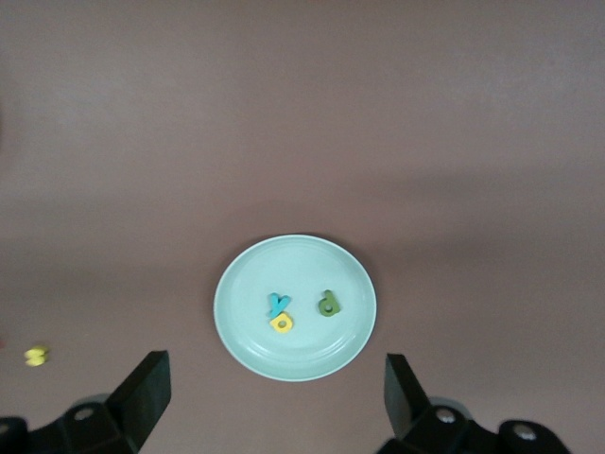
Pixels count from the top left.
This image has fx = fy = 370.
Judging by the image, how wide do you think the blue plate at (299, 267) is? Roughly is fine. Answer in a sentence.
The span of the blue plate at (299, 267) from edge to edge is 8 inches.

Tell me the distance between the camera and the blue plate at (299, 267). Roughly is fine. Answer in a sentence.
Looking through the camera, the blue plate at (299, 267) is about 18 inches away.

